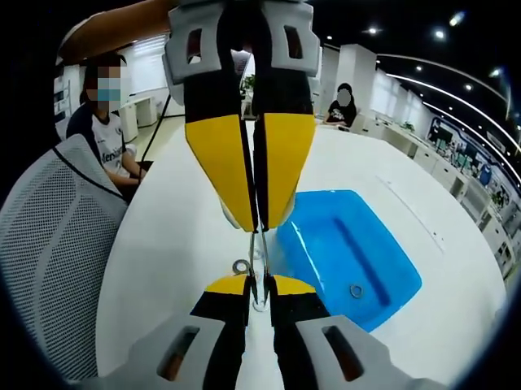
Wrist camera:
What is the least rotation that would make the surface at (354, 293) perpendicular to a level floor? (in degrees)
~90°
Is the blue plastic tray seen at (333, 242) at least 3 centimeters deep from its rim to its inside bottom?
Yes
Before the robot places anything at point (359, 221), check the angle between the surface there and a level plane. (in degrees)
~84°
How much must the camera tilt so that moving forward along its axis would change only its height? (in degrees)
~53°
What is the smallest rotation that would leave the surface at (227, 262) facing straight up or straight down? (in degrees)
~0°
